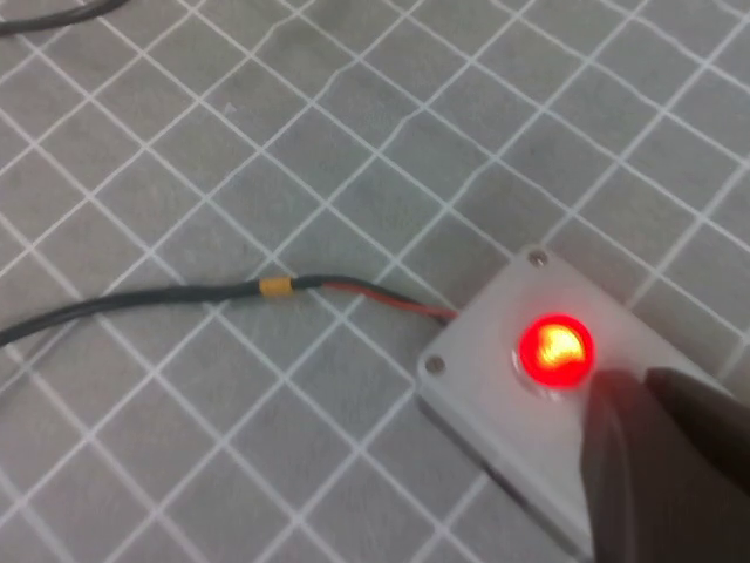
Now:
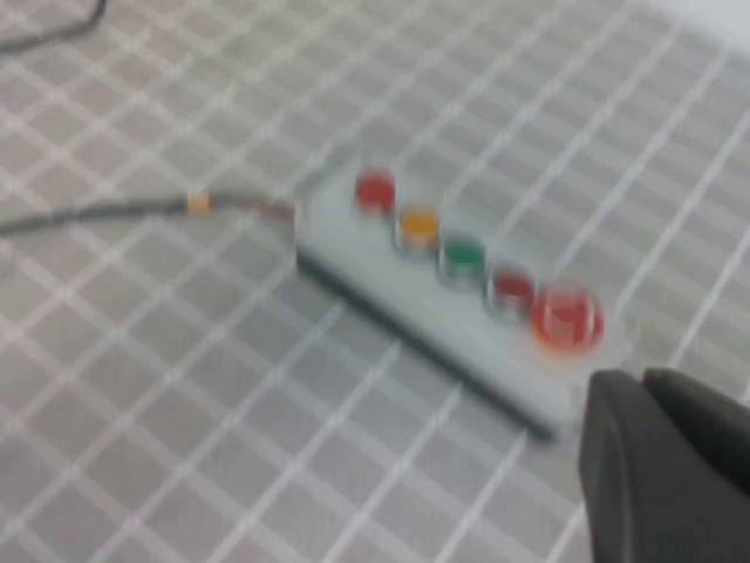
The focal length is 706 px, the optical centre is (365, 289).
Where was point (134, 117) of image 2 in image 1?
[191, 138]
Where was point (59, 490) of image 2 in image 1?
out of view
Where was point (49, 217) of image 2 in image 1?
[72, 302]
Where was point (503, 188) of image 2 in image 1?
[743, 263]
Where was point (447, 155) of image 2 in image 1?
[651, 202]
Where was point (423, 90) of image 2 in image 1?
[615, 87]
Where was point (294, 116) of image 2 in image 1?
[418, 134]
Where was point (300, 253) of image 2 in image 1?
[424, 401]
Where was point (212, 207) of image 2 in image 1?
[297, 288]
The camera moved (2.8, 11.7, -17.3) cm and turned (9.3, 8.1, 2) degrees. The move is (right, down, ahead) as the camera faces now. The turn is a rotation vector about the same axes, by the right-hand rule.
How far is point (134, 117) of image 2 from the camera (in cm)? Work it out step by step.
Match in image 1: (191, 138)
Lens distortion: small
Corrected for the turn = (191, 138) rotated by (-9.3, -8.1, -2) degrees = (82, 259)
Parallax in y = 259 - 117 = 142 px
Pixels from centre = 259 - 289 = -30 px
Depth = (focal length * move down - pixels from centre * move ahead) / parallax = (706 * 11.7 - (-30) * (-17.3)) / 142 = (8260.2 - 519) / 142 = 7741.2 / 142 = 54.5 cm
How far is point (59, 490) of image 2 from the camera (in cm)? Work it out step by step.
Match in image 1: out of view, so can't triangulate
Depth ≈ 39.7 cm
